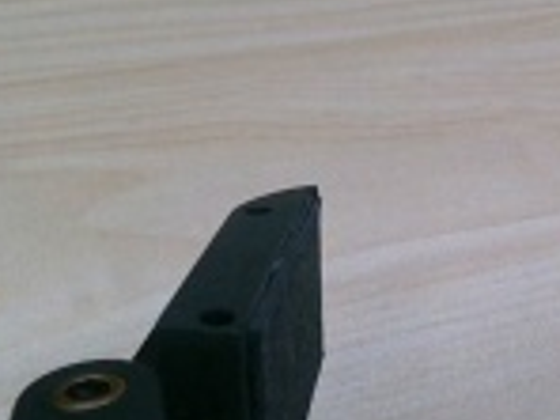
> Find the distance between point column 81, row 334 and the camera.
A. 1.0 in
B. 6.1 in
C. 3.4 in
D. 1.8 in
B
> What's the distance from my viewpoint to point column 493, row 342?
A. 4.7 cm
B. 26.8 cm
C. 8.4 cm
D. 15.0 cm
D
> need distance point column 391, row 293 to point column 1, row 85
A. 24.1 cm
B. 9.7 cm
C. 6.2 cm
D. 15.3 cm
B
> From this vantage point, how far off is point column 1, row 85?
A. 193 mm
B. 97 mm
A
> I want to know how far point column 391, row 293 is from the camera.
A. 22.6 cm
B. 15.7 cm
B
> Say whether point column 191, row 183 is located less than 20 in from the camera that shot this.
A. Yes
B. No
A
